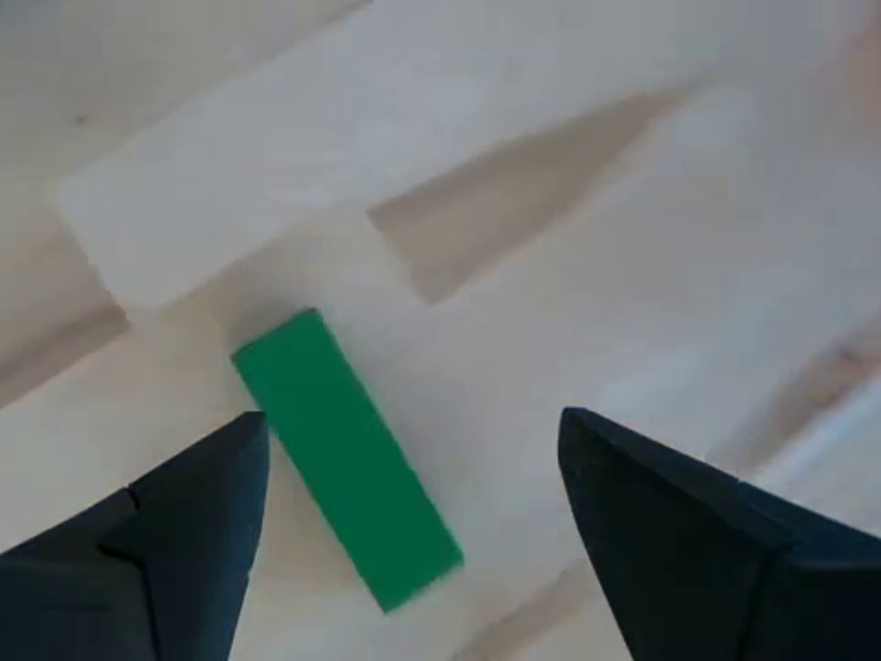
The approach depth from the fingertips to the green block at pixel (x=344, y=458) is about 32 mm.
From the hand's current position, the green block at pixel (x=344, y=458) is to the left.
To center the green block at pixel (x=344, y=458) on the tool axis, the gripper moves 16 mm left and 26 mm down.
